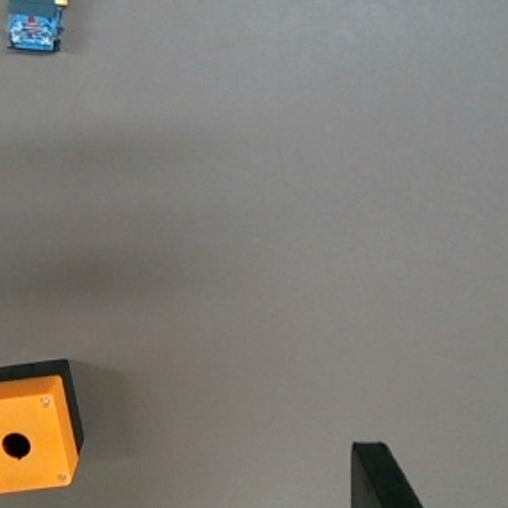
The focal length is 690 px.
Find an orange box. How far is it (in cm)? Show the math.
Position in the image: (18, 416)
Edges: (14, 365), (30, 489)
Apparent size = √((30 − 14)² + (489 − 365)²) = 125 px
Real size ≈ 9.7 cm
Depth = focal length × real size ÷ apparent size = 690 × 9.7 ÷ 125 = 53.5 cm
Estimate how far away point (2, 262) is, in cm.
55.7
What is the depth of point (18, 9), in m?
0.489
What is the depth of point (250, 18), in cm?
51.4
